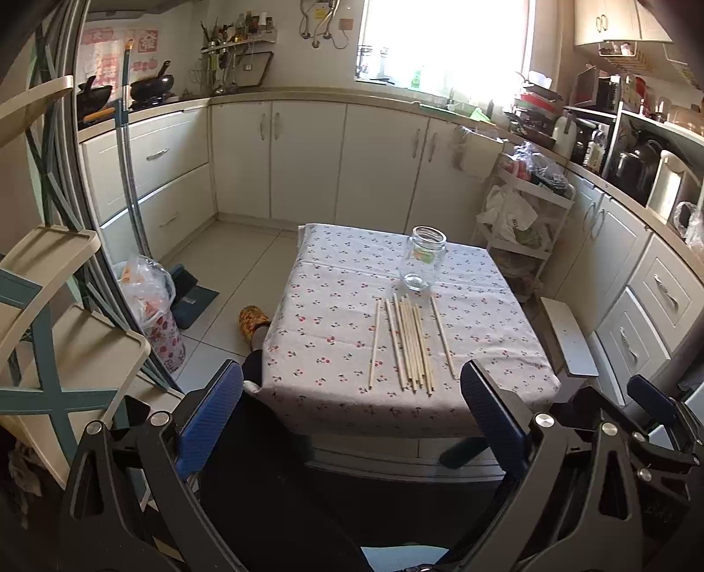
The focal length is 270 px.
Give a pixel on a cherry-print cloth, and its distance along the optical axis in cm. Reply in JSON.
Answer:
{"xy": [335, 317], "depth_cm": 47.2}

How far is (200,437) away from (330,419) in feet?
1.042

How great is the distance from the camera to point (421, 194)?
123.9 cm

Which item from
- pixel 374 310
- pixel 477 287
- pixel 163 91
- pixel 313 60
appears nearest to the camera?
pixel 374 310

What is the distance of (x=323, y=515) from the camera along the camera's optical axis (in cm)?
26.3

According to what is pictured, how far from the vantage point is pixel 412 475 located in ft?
2.017

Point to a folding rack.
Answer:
(45, 352)

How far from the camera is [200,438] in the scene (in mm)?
68

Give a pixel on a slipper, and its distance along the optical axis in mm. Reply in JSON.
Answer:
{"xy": [253, 319], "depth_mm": 899}

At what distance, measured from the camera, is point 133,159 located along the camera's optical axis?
2.405 ft

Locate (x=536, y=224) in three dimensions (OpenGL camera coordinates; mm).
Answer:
(817, 273, -967)

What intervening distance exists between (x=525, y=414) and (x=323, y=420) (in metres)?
0.338

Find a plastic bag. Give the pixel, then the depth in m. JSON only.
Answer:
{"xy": [148, 303], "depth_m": 0.607}

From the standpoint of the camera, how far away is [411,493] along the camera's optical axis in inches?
22.39

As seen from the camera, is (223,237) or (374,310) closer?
(374,310)

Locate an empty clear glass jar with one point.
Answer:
(423, 264)

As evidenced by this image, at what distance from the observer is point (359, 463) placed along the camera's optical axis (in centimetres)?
63.8

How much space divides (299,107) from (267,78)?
70.0 centimetres

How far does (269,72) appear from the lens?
4.378 ft

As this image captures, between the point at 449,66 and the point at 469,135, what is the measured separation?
85.5 cm

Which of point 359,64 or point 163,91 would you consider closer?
point 163,91

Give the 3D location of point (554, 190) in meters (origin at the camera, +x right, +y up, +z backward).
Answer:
(0.862, 0.403, -0.851)
